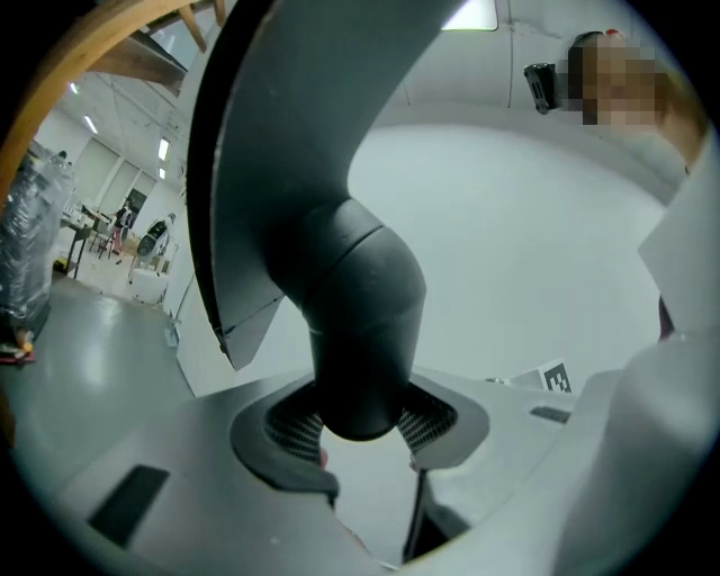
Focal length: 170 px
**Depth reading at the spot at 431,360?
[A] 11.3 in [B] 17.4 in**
[B]

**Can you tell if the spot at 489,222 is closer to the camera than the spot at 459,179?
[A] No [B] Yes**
[B]

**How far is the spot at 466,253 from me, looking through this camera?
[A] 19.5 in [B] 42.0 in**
[A]

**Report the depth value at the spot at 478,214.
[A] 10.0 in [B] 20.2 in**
[B]

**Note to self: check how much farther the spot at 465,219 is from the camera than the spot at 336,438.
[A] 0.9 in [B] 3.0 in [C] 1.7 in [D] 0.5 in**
[B]

